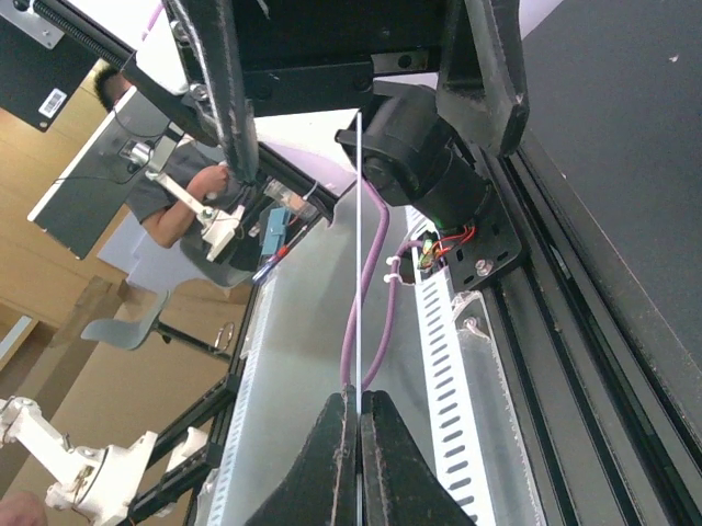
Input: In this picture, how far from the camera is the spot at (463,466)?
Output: Roughly 28.7 cm.
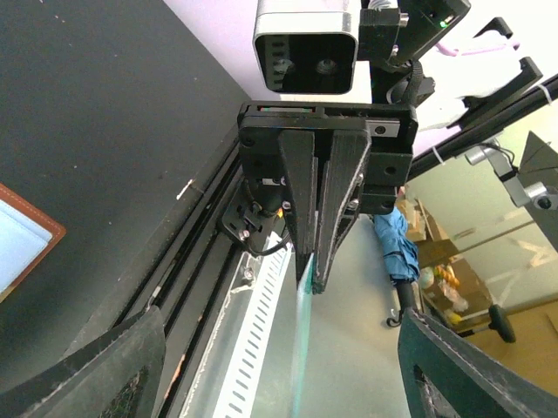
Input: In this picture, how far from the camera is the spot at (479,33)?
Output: Roughly 41.3 cm.
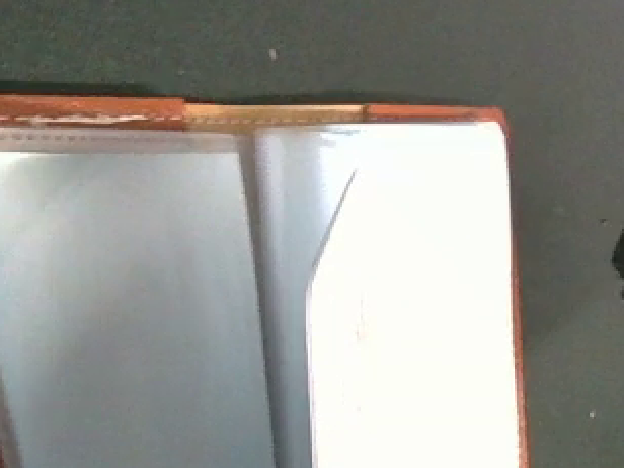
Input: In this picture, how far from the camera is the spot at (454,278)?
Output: Roughly 16.5 cm.
